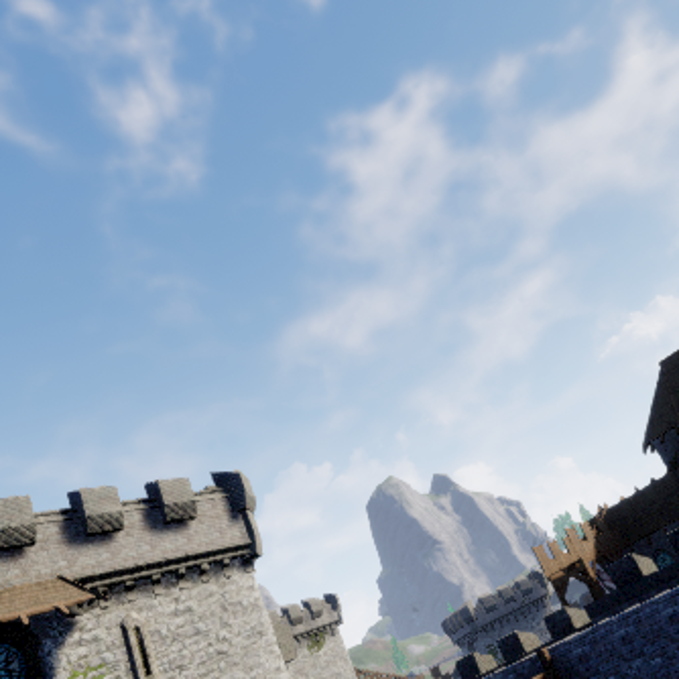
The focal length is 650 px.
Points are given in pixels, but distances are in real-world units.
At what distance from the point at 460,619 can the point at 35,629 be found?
59229 millimetres

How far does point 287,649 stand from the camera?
113 ft

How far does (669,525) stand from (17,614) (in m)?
38.4

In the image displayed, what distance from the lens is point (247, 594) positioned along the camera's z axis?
93.7ft

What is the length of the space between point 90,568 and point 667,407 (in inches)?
1549

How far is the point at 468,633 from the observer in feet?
236

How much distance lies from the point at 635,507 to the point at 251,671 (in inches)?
1225

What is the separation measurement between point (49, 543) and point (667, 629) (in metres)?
21.9

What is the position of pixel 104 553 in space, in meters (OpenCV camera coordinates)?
(-8.66, 8.33, 26.48)

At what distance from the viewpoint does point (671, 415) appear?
44.7 meters

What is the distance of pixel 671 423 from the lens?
44238 mm

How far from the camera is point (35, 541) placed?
25323 mm

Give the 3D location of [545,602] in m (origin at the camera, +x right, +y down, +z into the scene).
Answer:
(24.81, 31.58, 72.35)

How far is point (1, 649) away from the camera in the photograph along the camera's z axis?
24007mm

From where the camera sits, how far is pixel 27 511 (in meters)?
25.6

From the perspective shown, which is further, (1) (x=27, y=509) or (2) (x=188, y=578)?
(2) (x=188, y=578)

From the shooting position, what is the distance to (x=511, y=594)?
2826 inches

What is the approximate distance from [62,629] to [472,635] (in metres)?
58.2

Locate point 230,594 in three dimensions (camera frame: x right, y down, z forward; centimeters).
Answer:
(-438, 1094, 2823)
